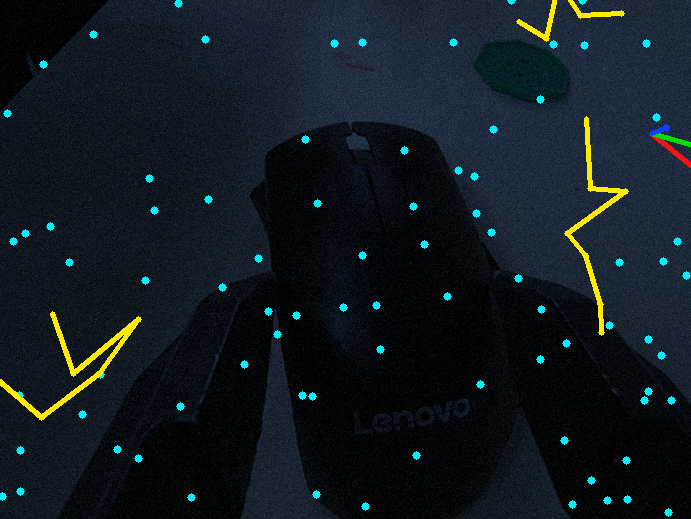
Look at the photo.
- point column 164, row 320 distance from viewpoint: 14.0 cm
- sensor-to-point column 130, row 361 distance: 13.2 cm
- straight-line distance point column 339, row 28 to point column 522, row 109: 11.2 cm
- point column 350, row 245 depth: 10.6 cm
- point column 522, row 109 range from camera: 21.6 cm
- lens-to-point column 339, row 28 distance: 24.5 cm
